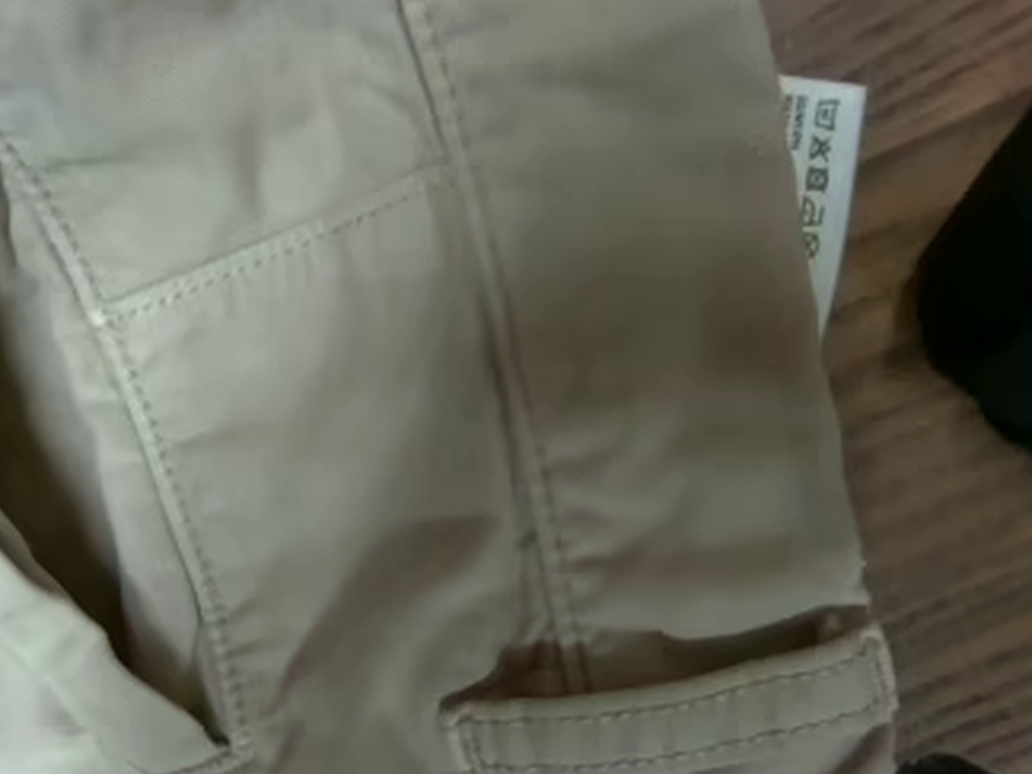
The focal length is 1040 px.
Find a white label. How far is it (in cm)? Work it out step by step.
Pixel: (823, 103)
Edge pixels: (823, 81), (823, 326)
Apparent size = 326 - 81 = 245 px
Physical size ≈ 3.7 cm
Depth = focal length · physical size / apparent size = 1040 · 3.7 / 245 = 15.7 cm
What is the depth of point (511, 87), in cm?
15.4
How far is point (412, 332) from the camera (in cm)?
16.4
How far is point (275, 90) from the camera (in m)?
0.161
